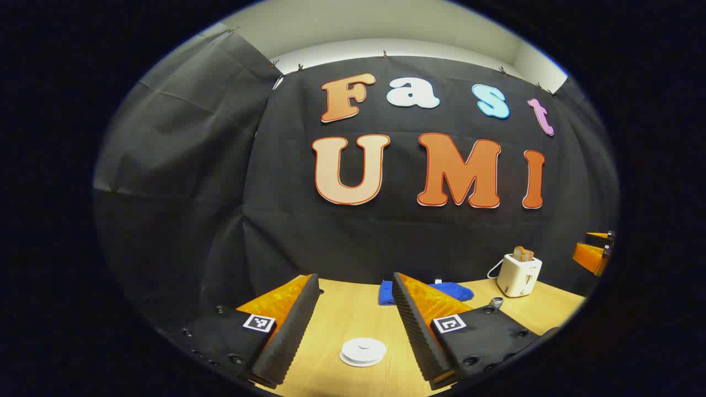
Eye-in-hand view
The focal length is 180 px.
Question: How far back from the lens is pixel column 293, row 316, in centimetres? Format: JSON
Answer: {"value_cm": 7.7}

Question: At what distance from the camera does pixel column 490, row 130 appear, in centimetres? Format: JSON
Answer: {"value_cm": 54.0}

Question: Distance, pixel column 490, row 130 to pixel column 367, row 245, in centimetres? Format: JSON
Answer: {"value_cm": 78.9}

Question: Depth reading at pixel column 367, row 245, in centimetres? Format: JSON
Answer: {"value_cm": 68.6}

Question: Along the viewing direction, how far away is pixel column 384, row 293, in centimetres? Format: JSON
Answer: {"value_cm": 56.0}

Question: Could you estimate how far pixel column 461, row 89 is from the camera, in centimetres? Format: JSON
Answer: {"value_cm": 57.2}

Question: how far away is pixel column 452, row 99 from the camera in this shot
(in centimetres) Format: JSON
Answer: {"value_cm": 58.8}

